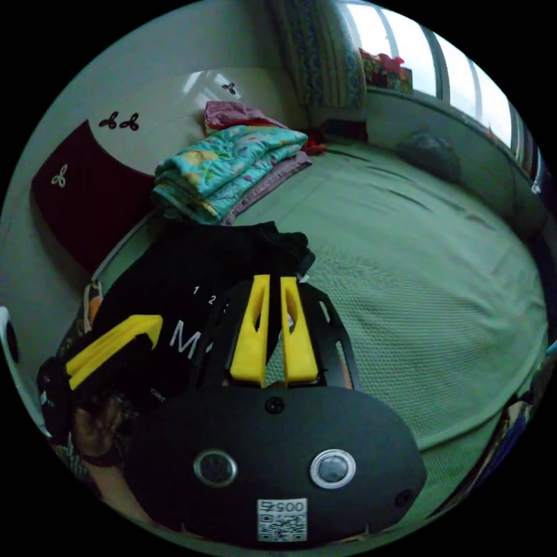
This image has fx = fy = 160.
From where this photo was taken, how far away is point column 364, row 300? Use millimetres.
244
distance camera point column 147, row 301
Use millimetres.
193
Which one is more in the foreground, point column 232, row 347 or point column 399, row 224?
point column 232, row 347
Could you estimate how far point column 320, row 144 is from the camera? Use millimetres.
658
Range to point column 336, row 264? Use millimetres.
294
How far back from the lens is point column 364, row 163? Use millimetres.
563
